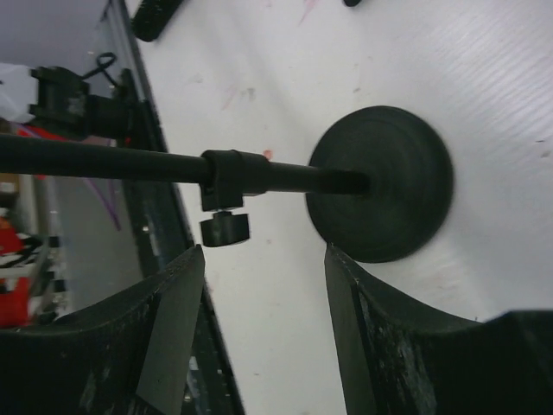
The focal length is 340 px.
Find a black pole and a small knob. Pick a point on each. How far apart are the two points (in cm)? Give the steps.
Black pole: pixel (23, 156), depth ≈ 10.4 cm
Small knob: pixel (225, 229), depth ≈ 15.3 cm
Offset across the image ≈ 6.1 cm
Depth offset = 15.3 - 10.4 = 4.9 cm
Distance = √(offset across the image² + depth offset²) = √(6.1² + 4.9²) = 7.8 cm
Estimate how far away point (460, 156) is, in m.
0.217
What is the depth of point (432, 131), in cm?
22.1
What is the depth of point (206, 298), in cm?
41.2
